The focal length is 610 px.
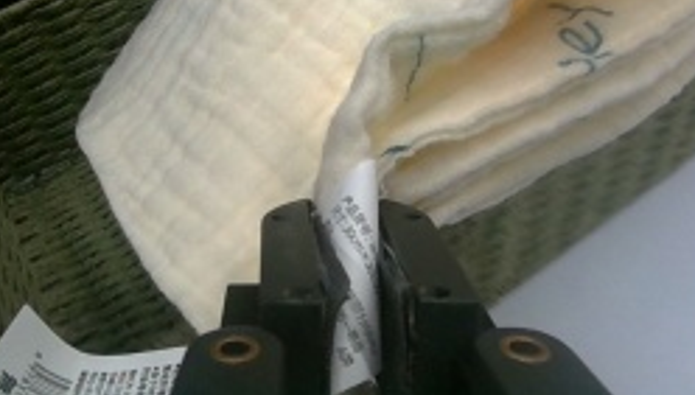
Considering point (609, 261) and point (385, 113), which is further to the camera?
point (609, 261)

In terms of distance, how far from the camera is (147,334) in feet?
0.988

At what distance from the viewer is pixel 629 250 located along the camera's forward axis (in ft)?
1.026

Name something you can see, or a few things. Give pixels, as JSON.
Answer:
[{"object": "barcode tag", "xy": [43, 390]}]

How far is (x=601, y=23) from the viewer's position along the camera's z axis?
0.419 feet

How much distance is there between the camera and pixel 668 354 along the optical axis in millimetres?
275

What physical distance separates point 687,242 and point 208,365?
0.306m

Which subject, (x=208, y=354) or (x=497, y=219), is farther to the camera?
(x=497, y=219)

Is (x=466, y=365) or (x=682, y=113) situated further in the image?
(x=682, y=113)

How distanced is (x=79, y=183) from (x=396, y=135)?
32.7cm

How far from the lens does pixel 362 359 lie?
0.085 meters

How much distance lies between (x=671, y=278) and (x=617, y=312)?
3.3 centimetres

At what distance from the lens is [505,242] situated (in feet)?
0.860

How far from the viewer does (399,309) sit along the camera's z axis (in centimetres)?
8.0

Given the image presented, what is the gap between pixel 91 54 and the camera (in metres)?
0.364

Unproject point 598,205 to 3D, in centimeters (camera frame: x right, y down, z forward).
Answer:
(11.9, 0.4, 30.4)

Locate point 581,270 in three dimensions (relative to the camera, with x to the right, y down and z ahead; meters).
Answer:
(0.112, 0.036, 0.307)

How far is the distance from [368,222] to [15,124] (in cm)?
33.9
